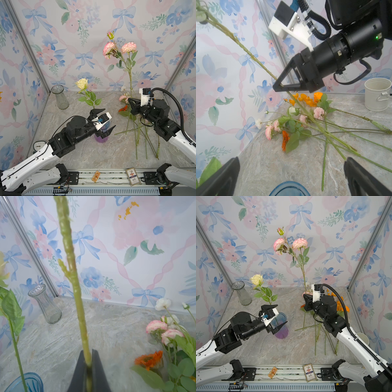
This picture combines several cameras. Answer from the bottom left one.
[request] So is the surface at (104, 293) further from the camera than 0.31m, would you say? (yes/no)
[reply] Yes
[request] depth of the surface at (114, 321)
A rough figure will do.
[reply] Approximately 0.56m
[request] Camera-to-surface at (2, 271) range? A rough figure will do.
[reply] Approximately 0.21m
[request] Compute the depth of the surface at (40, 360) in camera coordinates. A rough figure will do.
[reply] Approximately 0.48m
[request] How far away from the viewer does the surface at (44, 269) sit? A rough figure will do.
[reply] Approximately 0.78m
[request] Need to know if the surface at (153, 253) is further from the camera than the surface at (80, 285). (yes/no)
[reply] No
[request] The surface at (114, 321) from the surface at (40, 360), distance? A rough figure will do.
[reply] Approximately 0.39m
